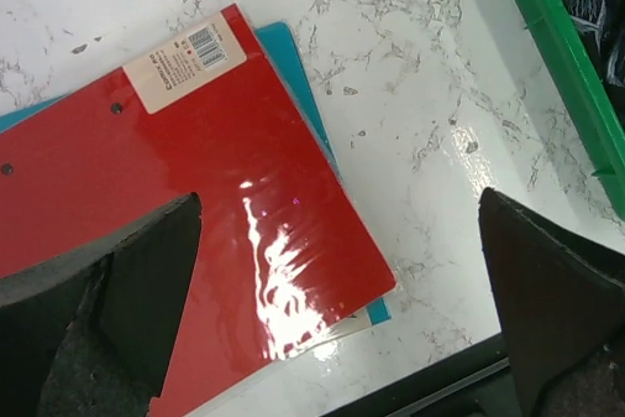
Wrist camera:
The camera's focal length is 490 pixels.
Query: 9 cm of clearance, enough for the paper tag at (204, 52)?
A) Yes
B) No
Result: A) Yes
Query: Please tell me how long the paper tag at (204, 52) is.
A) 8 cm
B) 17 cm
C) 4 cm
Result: A) 8 cm
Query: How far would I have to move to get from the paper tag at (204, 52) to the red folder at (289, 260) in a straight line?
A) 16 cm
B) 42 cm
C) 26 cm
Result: A) 16 cm
